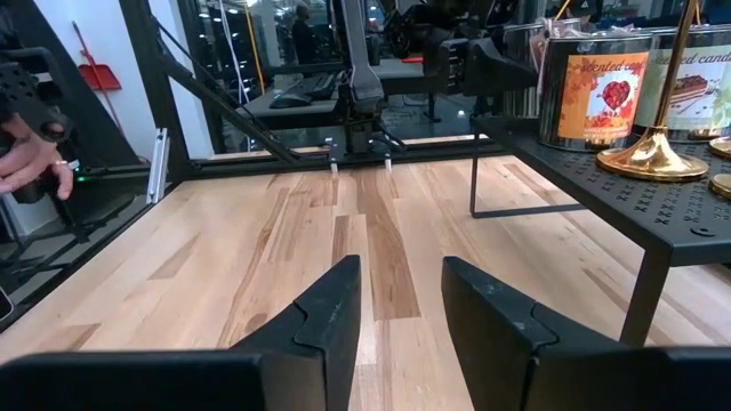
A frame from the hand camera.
Compute the displacement from the fingertips to the orange-label tin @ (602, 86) in the end-effector frame. -> right by 183 mm, up by 43 mm, forward by 223 mm
